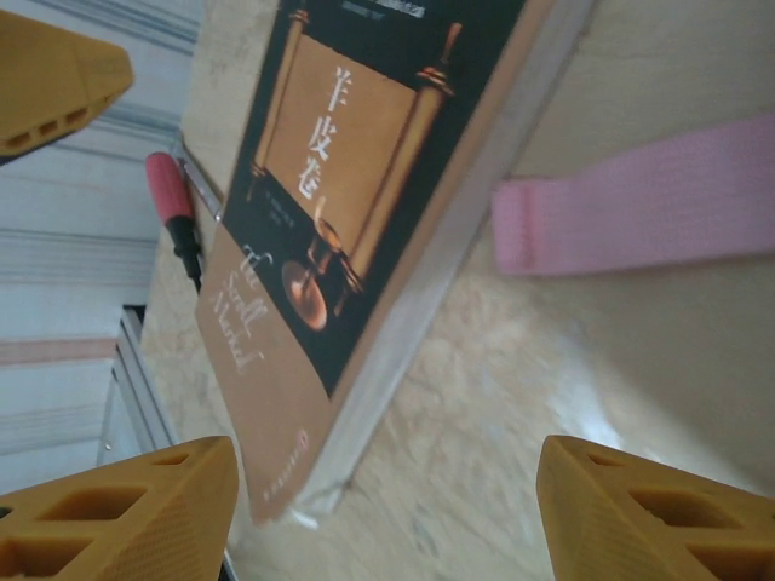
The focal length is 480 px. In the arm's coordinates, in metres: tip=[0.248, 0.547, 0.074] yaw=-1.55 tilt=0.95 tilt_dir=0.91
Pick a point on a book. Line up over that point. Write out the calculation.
Book: pixel (351, 207)
Where the gripper would land: (539, 420)
Gap right in the picture ≈ -0.061 m
Gap up in the picture ≈ 0.067 m
Picture right, in the arm's axes = (cos(yaw), sin(yaw)) = (cos(-1.55), sin(-1.55)) = (0.021, -1.000)
Picture up, in the arm's axes = (-sin(yaw), cos(yaw)) = (1.000, 0.021)
Move = gap right × picture right + gap up × picture up = -0.061 × (0.021, -1.000) + 0.067 × (1.000, 0.021) = (0.066, 0.062) m
New position = tip + move = (0.248, 0.547) + (0.066, 0.062) = (0.314, 0.609) m
Length of the move = √(0.066² + 0.062²) = 0.091 m
Lined up before moving (within 0.02 m)? 0.091 ≥ 0.02, so no
